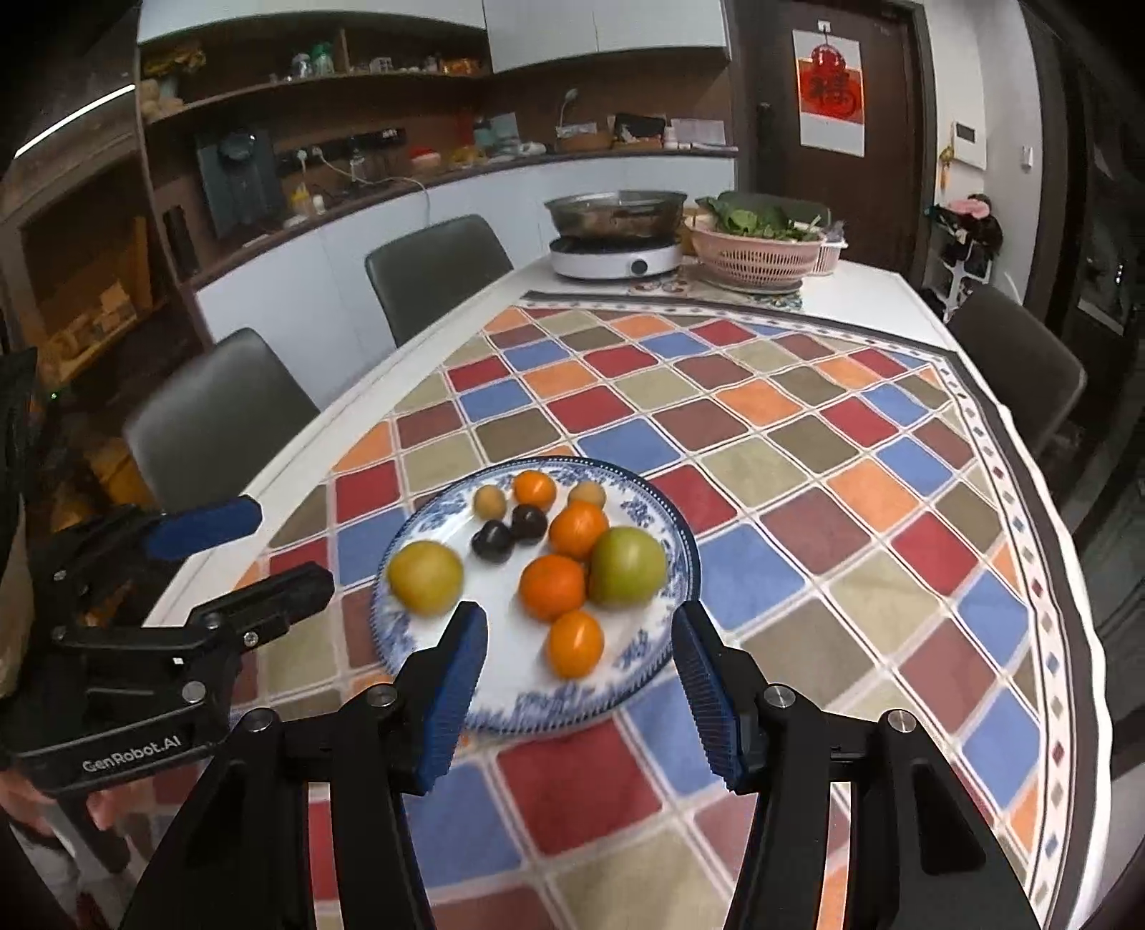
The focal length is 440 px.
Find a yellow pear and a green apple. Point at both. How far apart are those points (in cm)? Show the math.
Yellow pear: pixel (424, 578), depth: about 25.1 cm
Green apple: pixel (627, 566), depth: about 24.0 cm
Gap in the image plane: about 12.0 cm
Depth gap = 25.1 - 24.0 = 1.1 cm
Total distance = sqrt(gap in the image plane^2 + depth gap^2) = sqrt(12.0^2 + 1.1^2) = 12.1 cm
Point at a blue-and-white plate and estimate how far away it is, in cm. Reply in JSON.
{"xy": [530, 709], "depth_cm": 21.6}
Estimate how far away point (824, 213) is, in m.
0.954
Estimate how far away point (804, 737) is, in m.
0.060
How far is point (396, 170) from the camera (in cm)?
125.7
